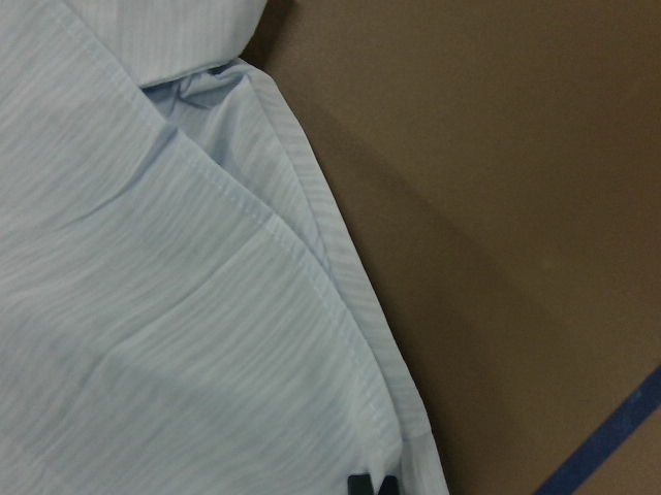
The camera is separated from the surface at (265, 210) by 19.7 cm.
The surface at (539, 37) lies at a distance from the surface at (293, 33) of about 9.8 cm.
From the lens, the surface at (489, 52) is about 18.8 cm away.
